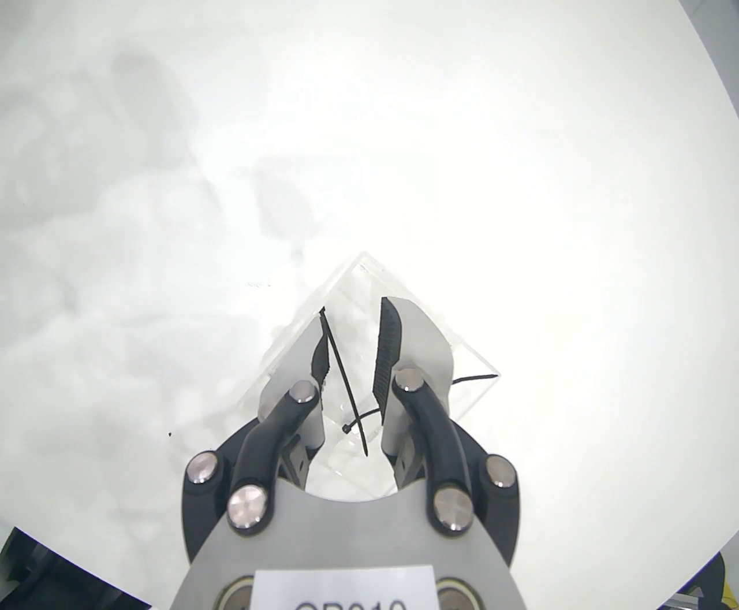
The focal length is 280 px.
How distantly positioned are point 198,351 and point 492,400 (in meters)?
0.192

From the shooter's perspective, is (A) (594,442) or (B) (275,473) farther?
(A) (594,442)

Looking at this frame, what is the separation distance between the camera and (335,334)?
17.2 centimetres

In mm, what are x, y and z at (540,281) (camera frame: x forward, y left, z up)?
(183, -116, 10)

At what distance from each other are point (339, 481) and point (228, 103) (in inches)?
9.29

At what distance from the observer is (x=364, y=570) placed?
5.1 centimetres

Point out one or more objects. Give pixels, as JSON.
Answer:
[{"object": "small clear box", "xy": [370, 268]}, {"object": "black zip tie", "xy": [342, 371]}]

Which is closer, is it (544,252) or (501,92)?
(501,92)

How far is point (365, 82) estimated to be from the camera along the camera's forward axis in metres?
0.146

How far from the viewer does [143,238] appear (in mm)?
147

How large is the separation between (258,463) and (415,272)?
0.131 meters

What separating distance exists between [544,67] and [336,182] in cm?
14.1

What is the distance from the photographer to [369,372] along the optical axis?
0.179m

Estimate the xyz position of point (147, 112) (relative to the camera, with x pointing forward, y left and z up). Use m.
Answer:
(0.135, 0.108, 0.092)

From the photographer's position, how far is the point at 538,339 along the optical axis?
0.191 metres

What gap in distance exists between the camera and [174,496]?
0.179 metres

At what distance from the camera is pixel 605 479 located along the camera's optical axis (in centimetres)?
22.4
